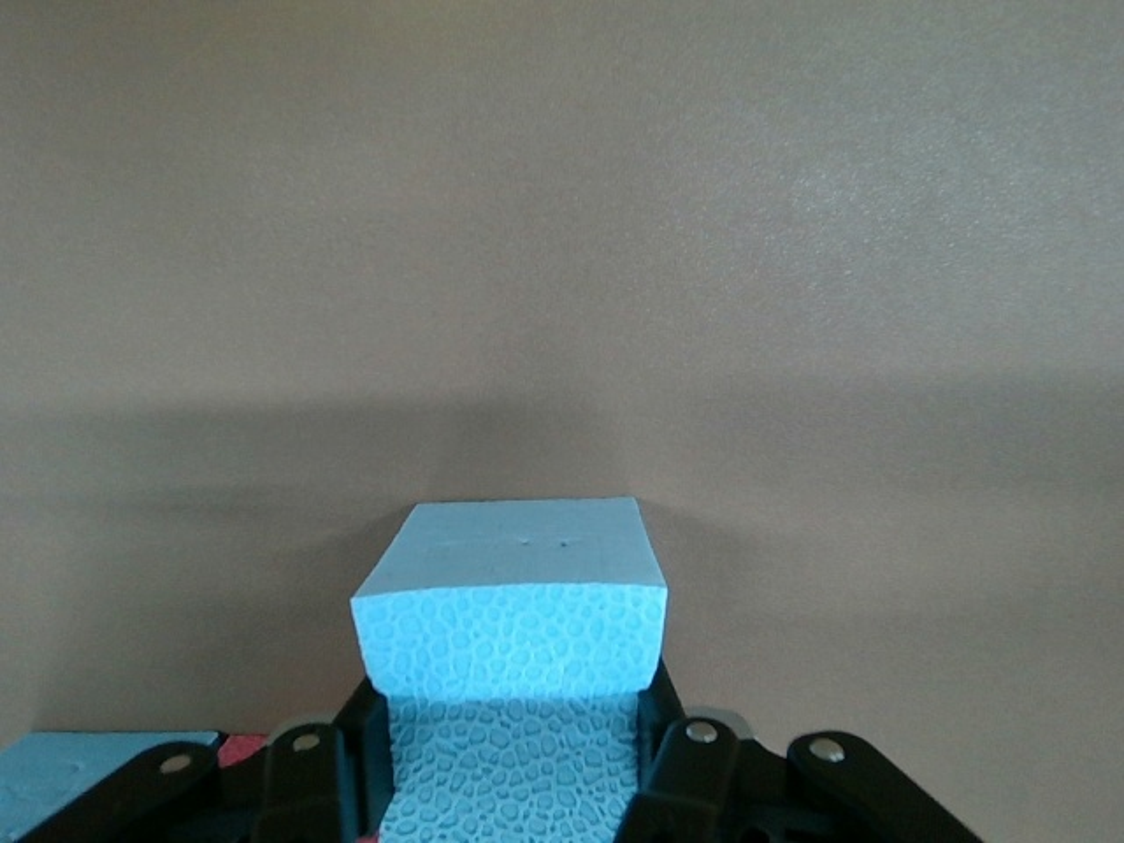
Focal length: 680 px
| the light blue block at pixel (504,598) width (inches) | 2.3 |
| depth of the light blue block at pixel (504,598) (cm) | 12.5 |
